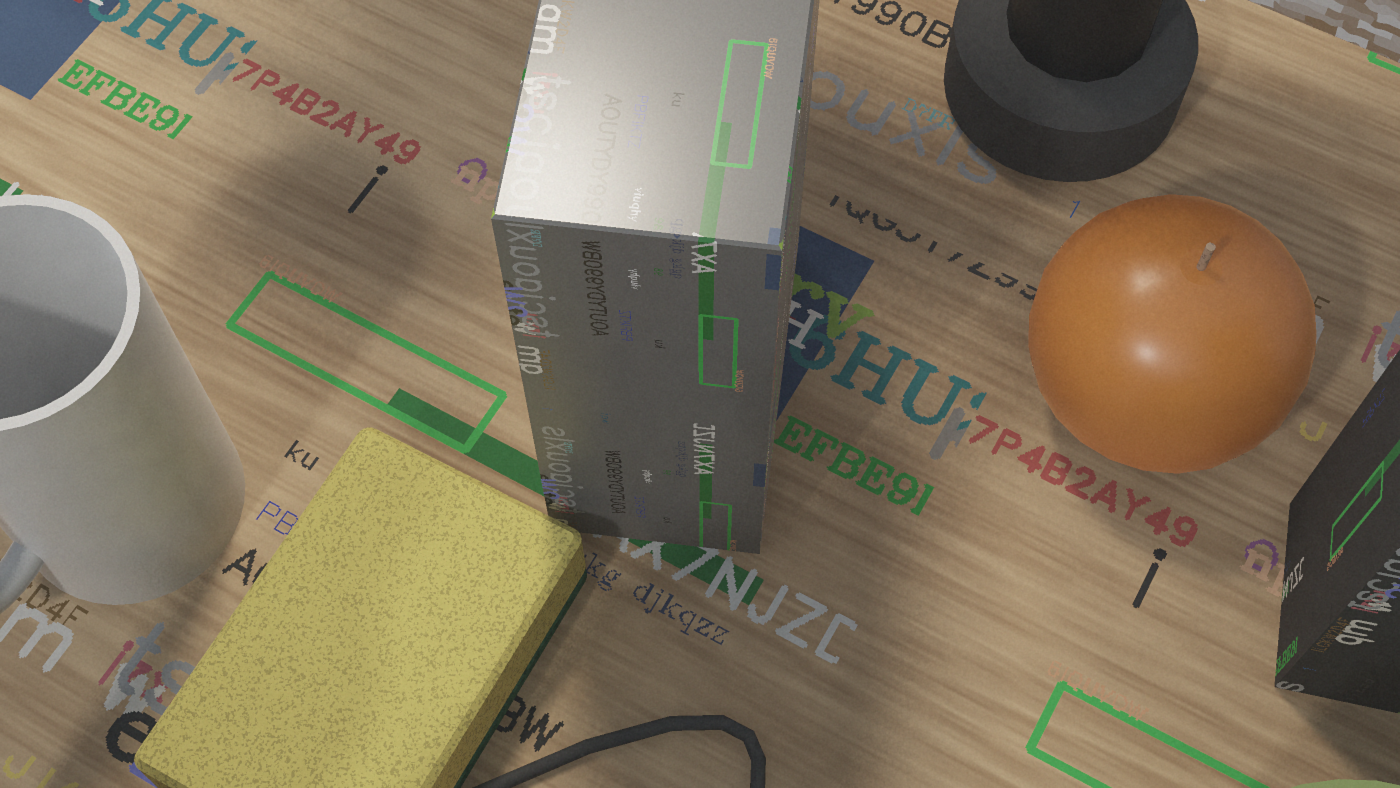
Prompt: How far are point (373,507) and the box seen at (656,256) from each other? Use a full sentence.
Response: The real-world distance between point (373,507) and the box seen at (656,256) is approximately 15 centimetres.

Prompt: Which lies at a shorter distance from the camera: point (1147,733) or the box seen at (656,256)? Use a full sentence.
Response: Looking at point (1147,733) and the box seen at (656,256), the camera sits closer to the box seen at (656,256).

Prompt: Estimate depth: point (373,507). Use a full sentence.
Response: From the viewpoint of this photo, point (373,507) is 49 centimetres away.

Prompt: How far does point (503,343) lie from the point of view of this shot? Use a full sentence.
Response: Measured from the camera, point (503,343) is 55 centimetres away.

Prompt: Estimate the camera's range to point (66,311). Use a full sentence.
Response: From the viewpoint of this photo, point (66,311) is 49 centimetres away.

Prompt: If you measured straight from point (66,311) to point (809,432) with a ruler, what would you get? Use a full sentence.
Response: A string stretched from point (66,311) to point (809,432) would measure 21 centimetres.

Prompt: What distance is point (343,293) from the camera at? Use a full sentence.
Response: The depth of point (343,293) is 56 centimetres.

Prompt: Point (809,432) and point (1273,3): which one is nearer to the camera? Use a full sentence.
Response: Measured from the camera, the closer of point (809,432) and point (1273,3) is point (809,432).

